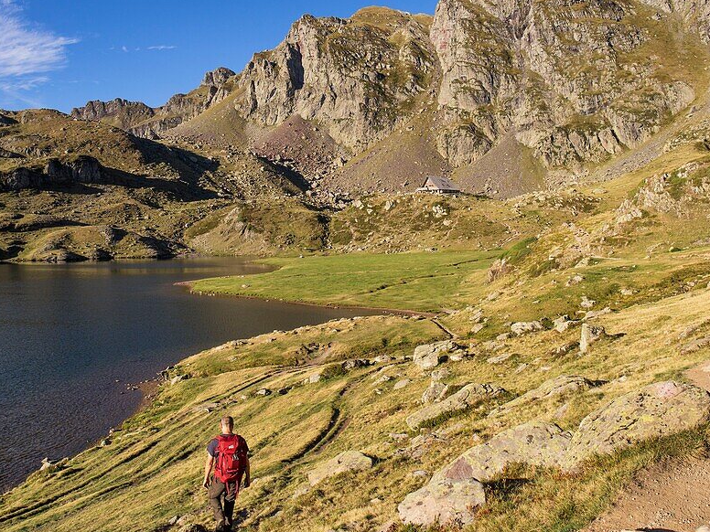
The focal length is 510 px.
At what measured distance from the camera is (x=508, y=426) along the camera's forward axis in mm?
24883

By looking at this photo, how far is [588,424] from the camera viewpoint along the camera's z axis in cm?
1976

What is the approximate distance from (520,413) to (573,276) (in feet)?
176

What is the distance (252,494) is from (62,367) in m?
66.5

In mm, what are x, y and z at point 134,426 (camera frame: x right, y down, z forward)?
(-24002, 17437, 57068)

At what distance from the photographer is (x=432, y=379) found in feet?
139

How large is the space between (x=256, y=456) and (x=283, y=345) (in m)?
41.3

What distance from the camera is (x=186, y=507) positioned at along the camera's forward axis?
29.4 meters

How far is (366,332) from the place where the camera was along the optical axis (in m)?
80.2

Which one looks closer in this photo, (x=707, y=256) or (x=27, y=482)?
(x=27, y=482)

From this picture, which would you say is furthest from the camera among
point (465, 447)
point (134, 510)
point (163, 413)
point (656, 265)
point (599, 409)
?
point (656, 265)

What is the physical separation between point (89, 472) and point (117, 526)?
720 inches

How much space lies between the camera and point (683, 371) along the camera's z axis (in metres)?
25.8

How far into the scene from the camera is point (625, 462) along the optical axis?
16.7 metres

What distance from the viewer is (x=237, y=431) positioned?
157 feet

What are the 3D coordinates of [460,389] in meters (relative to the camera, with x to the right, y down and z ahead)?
(7.19, 8.37, 34.78)

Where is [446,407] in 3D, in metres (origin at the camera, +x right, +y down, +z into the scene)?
(5.77, 8.88, 32.46)

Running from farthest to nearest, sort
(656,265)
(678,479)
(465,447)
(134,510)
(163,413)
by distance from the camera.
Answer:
(656,265), (163,413), (134,510), (465,447), (678,479)

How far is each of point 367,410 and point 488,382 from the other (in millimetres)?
10926

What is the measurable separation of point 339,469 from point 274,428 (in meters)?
18.7

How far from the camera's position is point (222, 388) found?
63866 millimetres

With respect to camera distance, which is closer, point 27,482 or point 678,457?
point 678,457

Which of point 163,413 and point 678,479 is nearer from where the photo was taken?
point 678,479
